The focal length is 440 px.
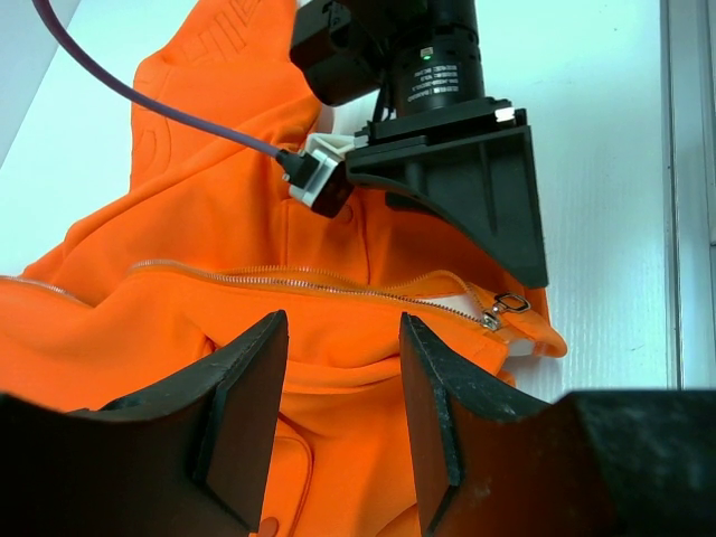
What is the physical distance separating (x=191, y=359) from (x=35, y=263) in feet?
0.830

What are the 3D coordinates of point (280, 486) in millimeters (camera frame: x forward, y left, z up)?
(283, 53, -141)

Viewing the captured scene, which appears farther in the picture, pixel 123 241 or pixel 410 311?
pixel 123 241

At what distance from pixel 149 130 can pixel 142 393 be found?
1.398 feet

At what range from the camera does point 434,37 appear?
24.9 centimetres

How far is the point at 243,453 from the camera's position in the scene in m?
0.098

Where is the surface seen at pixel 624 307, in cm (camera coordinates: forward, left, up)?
(30.2, -18.2, -2.6)

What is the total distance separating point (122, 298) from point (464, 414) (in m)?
0.342

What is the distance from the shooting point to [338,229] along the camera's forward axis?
1.180 feet

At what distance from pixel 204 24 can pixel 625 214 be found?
0.476 meters

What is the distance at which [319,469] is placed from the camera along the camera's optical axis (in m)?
0.285

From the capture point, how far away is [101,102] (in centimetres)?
52.8

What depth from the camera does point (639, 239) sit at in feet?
1.031

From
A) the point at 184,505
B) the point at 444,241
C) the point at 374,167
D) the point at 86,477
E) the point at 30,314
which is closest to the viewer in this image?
the point at 86,477

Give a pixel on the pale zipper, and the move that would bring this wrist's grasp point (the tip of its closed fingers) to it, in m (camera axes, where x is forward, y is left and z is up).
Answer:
(326, 283), offset (0.136, 0.017, 0.009)

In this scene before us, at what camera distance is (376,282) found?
33.9 centimetres

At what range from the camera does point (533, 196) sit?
224 millimetres

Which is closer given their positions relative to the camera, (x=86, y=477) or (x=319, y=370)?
(x=86, y=477)
